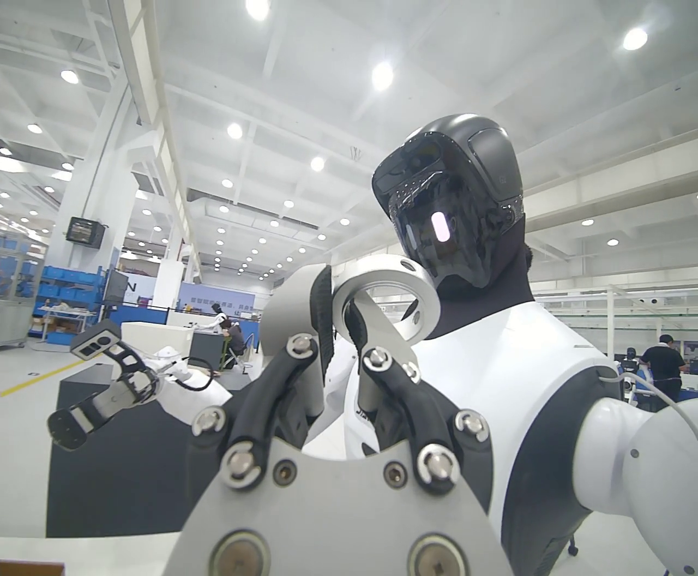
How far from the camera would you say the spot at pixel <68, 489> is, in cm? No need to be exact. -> Around 86 centimeters
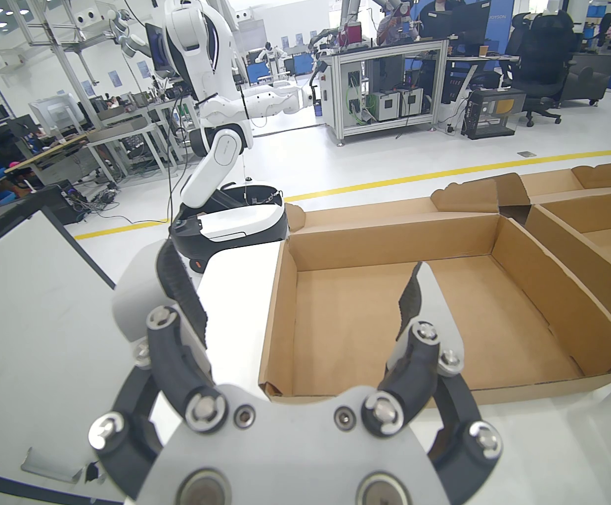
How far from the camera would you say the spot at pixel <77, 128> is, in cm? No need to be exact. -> Around 287 centimeters
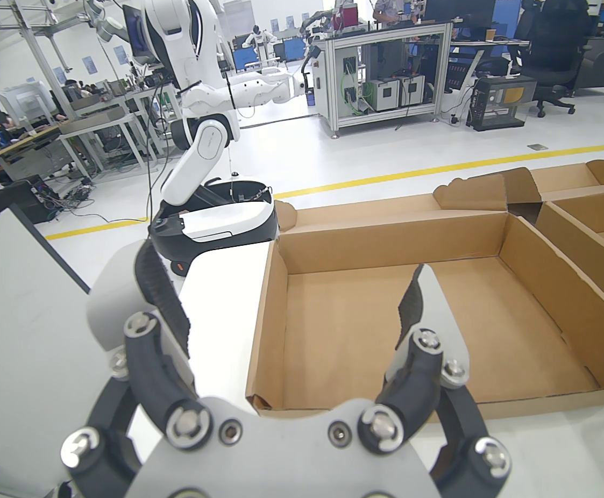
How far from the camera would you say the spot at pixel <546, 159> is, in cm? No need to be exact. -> Around 202 centimeters
